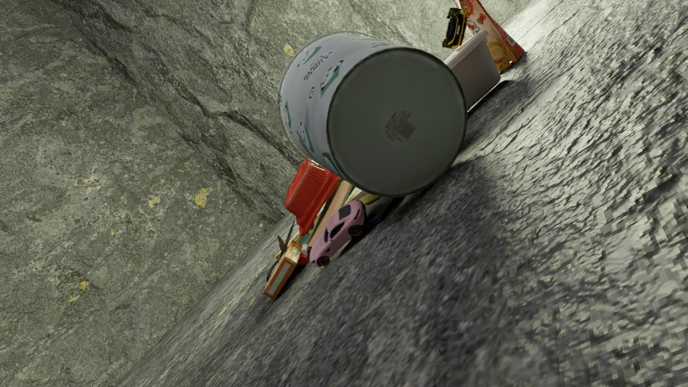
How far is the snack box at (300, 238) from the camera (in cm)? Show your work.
Endpoints: (321, 208), (275, 258)
Real size ≈ 15.7 cm
Size in pixels = √((321 − 275)² + (258 − 208)²) = 68 px
Focal length ≈ 490 px
Depth = focal length × real size / size in pixels = 490 × 15.7 / 68 = 113.1 cm
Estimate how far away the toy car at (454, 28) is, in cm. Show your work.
Endpoints: (458, 8), (451, 48)
Real size ≈ 7.9 cm
Size in pixels = √((458 − 451)² + (48 − 8)²) = 41 px
Depth = focal length × real size / size in pixels = 490 × 7.9 / 41 = 94.4 cm
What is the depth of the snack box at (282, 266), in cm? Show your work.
Endpoints: (299, 243), (267, 297)
Real size ≈ 11.3 cm
Size in pixels = √((299 − 267)² + (297 − 243)²) = 63 px
Depth = focal length × real size / size in pixels = 490 × 11.3 / 63 = 87.9 cm
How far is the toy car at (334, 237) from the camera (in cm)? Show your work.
Endpoints: (308, 260), (365, 206)
Real size ≈ 11.4 cm
Size in pixels = √((365 − 308)² + (260 − 206)²) = 79 px
Depth = focal length × real size / size in pixels = 490 × 11.4 / 79 = 70.7 cm
